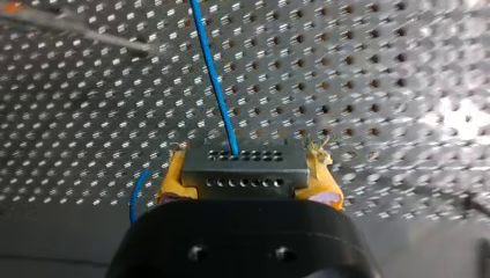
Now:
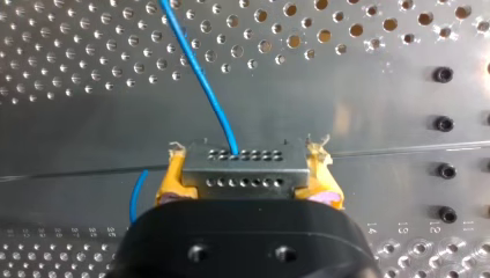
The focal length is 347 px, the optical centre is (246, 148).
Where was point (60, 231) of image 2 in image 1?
out of view
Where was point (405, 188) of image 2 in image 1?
out of view
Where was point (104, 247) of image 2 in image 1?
out of view
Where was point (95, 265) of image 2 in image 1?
out of view
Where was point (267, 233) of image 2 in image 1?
on the gripper
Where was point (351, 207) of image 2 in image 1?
out of view
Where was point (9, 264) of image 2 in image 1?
out of view
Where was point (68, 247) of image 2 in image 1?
out of view
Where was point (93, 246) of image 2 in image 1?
out of view
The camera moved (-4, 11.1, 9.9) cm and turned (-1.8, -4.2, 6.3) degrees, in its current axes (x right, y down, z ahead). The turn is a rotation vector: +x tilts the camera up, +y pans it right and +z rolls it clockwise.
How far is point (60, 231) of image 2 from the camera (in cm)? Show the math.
Same point in image 1: out of view, so can't triangulate
Depth ~ 33.5 cm
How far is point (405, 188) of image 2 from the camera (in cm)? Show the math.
Same point in image 1: out of view, so can't triangulate
Depth ~ 24.4 cm
